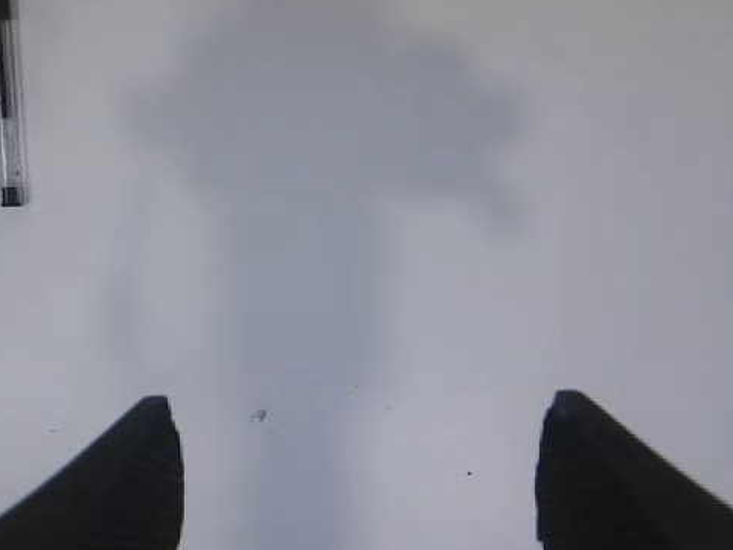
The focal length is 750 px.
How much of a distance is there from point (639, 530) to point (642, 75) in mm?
274

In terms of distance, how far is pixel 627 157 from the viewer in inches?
12.56

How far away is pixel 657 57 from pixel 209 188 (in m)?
0.20

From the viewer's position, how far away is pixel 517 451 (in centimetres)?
32.5

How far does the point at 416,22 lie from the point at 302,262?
0.380 feet

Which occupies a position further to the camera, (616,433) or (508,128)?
(508,128)

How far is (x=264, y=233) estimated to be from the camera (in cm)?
32.9

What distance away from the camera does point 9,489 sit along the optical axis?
0.34m

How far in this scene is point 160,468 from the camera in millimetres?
107

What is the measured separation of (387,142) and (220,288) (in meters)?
0.10

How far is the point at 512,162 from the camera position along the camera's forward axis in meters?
0.32

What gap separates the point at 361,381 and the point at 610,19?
18.8 cm

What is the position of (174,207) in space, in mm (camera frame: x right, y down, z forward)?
(-85, -30, 331)

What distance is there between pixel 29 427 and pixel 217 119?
16.1cm

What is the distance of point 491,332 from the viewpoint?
324 millimetres

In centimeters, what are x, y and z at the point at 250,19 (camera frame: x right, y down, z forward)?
(-5.1, -11.2, 32.6)

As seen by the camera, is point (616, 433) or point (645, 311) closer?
point (616, 433)

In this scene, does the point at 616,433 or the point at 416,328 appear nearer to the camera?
the point at 616,433

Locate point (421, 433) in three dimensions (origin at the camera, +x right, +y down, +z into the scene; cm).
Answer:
(2.4, 6.9, 32.7)

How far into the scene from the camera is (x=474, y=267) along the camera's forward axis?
32.4cm

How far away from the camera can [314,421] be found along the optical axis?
330 millimetres
